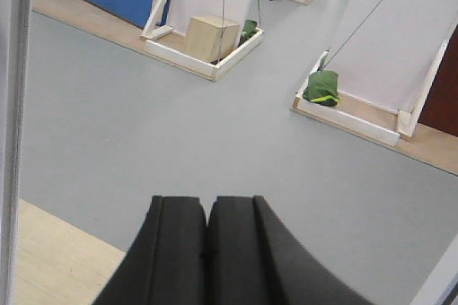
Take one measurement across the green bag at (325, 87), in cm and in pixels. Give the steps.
True span ≈ 18.0 cm
Opposite edges: (308, 82), (336, 91)
Span in the image = sqrt((336 - 308)^2 + (91 - 82)^2) = 29 px
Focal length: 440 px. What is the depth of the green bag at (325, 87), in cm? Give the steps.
Depth = focal length * true span / span in the image = 440 * 18.0 / 29 = 273.1 cm
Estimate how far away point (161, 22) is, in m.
3.453
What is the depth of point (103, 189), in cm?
172.0
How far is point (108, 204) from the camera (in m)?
1.652
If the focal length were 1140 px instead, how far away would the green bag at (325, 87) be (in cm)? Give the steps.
Depth = focal length * true span / span in the image = 1140 * 18.0 / 29 = 707.6 cm
